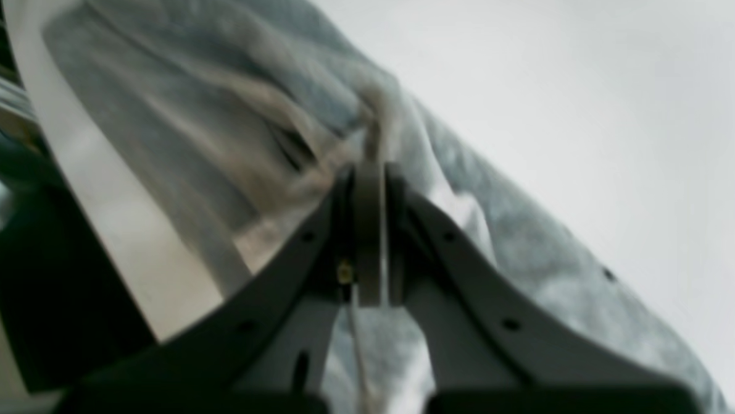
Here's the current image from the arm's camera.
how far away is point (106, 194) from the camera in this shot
About 235 millimeters.

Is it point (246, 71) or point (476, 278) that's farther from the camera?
Point (246, 71).

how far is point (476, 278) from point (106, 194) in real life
About 261 millimeters.

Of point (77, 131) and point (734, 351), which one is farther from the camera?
Point (77, 131).

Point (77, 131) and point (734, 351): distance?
About 426 millimeters.

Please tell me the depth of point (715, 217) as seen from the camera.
About 183 millimeters.

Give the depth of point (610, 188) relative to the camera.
About 197 millimeters.

